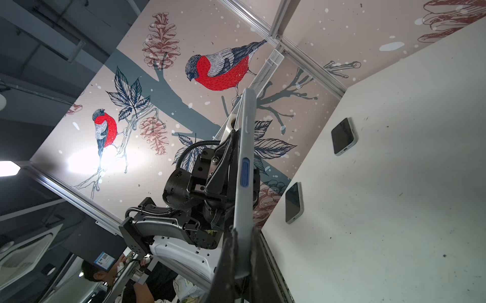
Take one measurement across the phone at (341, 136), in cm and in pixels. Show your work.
Actual span ≈ 7.2 cm
Opposite edges: (332, 141), (353, 131)
Apparent span = √((353 - 332)² + (141 - 131)²) = 23 px
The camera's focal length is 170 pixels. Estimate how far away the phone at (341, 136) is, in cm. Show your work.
Distance from the camera = focal length × actual span / apparent span = 170 × 7.2 / 23 = 53.2 cm
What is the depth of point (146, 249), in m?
0.439
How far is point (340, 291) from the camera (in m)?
0.301
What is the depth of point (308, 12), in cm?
61.9
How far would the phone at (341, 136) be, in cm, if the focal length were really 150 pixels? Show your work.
Distance from the camera = focal length × actual span / apparent span = 150 × 7.2 / 23 = 47.0 cm
